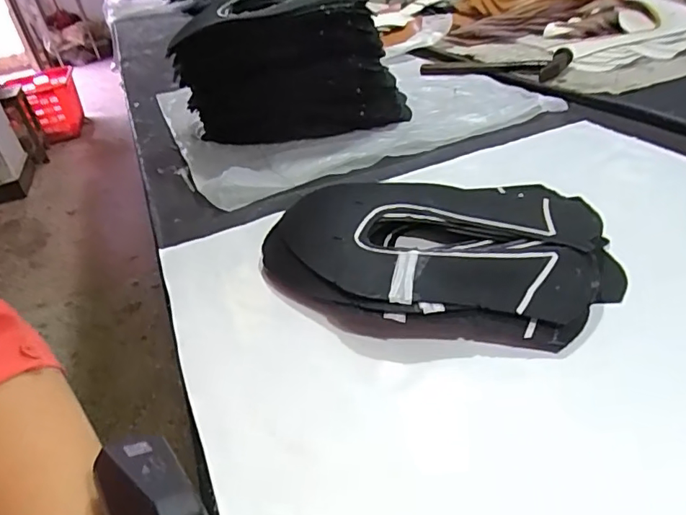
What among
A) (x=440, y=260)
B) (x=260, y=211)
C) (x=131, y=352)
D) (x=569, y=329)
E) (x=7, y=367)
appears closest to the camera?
(x=7, y=367)

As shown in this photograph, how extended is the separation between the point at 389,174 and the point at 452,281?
0.794 ft

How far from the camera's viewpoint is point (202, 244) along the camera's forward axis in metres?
0.50

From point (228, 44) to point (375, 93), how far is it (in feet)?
0.60

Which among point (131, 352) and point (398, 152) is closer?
point (398, 152)

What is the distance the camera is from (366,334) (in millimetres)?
364

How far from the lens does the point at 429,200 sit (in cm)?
45.6

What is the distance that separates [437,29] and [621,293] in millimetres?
687

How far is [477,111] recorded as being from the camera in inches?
26.19

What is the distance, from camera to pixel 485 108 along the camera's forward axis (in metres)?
0.68

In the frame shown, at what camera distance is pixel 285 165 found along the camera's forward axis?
1.955 feet

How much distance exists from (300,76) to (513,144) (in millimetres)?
252

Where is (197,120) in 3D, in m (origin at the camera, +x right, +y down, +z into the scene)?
(-0.214, -0.203, 0.769)

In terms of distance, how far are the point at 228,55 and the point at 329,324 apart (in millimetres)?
386

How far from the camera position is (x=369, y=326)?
0.36 m

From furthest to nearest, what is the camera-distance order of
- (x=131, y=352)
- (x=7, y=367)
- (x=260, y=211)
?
(x=131, y=352), (x=260, y=211), (x=7, y=367)

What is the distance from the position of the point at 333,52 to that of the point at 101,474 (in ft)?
1.75

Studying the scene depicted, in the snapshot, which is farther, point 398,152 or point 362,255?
point 398,152

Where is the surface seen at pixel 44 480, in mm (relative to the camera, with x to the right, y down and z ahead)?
(-131, 97, 228)

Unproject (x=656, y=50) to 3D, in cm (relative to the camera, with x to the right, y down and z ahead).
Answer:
(46.6, -30.8, 78.0)

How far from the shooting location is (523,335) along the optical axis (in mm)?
334

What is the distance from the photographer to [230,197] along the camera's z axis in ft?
1.85

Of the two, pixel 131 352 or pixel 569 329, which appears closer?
pixel 569 329
